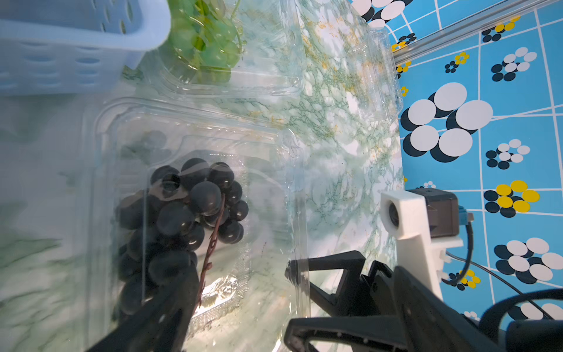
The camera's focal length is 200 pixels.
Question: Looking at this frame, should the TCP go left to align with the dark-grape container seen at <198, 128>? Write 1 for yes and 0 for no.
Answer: 1

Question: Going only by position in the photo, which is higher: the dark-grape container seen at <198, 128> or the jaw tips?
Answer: the dark-grape container seen at <198, 128>

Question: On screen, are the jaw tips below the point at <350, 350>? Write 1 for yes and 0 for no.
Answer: 0

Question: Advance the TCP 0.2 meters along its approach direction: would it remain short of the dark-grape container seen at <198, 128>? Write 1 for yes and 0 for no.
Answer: 0

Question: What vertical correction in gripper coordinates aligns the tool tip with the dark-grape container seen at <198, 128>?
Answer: up: 0.035 meters

